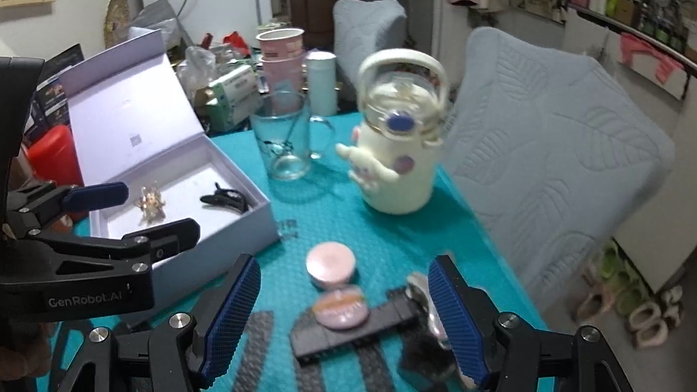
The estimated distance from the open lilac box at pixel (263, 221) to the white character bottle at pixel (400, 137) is 17.4 cm.
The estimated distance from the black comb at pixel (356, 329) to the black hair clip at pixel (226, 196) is 25.1 cm.
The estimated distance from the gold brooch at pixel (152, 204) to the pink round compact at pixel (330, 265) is 27.0 cm.
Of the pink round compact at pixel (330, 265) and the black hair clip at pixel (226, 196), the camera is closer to the pink round compact.
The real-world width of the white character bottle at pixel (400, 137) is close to 9.2 cm.
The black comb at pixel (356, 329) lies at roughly 24.4 cm from the camera.
